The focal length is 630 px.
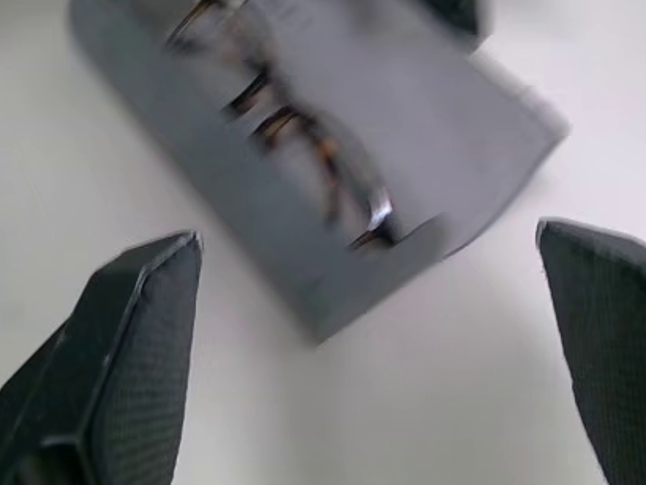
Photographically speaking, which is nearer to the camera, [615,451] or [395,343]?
[615,451]

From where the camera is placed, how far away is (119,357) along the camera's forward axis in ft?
0.215

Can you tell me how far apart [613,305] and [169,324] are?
5.7cm

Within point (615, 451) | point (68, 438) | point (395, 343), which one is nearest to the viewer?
point (68, 438)

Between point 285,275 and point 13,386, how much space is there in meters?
0.135

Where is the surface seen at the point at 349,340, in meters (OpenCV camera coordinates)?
(0.008, 0.030, 0.197)

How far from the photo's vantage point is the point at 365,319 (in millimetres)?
201

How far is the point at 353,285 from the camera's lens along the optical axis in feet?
0.600

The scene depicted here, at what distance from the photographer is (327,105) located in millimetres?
234

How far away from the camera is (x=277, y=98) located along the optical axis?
9.23 inches

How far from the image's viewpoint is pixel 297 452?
171 millimetres

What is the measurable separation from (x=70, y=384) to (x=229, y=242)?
0.148 meters

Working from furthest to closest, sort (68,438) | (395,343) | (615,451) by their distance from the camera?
(395,343), (615,451), (68,438)

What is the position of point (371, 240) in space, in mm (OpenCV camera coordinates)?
(16, -1, 205)

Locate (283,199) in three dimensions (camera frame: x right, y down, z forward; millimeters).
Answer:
(-12, -13, 192)

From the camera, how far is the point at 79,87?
0.237m

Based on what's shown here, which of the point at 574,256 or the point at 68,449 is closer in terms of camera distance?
the point at 68,449

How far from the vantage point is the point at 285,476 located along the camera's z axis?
0.166 metres

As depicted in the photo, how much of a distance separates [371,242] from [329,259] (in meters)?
0.025

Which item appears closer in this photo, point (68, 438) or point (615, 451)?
point (68, 438)

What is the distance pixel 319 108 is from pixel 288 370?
0.330 ft

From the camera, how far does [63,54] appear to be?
9.60 inches

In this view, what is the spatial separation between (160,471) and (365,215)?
144 millimetres
